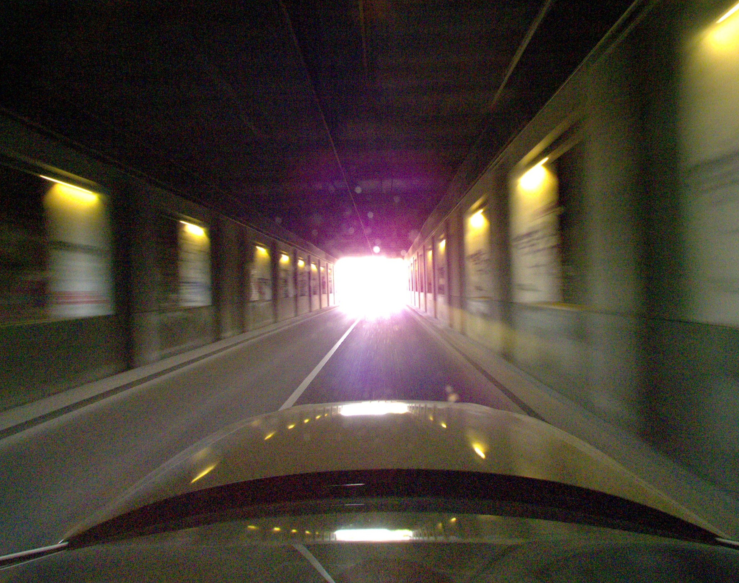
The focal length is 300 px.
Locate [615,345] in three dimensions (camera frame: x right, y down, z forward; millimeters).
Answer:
(2591, 562, 3077)

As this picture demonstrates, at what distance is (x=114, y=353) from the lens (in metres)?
5.70

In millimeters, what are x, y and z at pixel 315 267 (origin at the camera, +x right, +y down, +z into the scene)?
(-3985, -1776, 22705)

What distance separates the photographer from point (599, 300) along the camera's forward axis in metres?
3.07

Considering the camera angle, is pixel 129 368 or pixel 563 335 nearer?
pixel 563 335

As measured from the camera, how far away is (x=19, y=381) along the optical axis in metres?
4.29

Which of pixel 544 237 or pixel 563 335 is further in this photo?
pixel 544 237

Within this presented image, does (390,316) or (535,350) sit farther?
(390,316)

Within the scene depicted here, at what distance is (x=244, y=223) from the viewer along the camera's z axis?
11.1m

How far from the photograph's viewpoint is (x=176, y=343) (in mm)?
7332

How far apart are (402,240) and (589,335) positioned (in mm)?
16881

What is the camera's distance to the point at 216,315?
9.18 m

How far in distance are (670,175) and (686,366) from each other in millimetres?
1439

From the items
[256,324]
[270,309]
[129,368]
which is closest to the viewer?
[129,368]

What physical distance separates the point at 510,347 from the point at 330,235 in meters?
15.3

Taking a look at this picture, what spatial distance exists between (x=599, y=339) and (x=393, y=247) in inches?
773

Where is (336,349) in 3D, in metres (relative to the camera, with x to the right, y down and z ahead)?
(-0.82, 1.42, 7.59)

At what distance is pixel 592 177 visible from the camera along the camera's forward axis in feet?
10.1

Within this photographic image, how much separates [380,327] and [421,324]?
186cm

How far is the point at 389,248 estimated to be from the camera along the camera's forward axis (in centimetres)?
2385

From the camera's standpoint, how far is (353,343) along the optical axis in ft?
27.6

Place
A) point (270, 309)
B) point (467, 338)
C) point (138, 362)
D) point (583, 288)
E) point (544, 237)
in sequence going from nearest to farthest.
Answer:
point (583, 288) < point (544, 237) < point (138, 362) < point (467, 338) < point (270, 309)

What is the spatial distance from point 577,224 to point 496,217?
284 centimetres
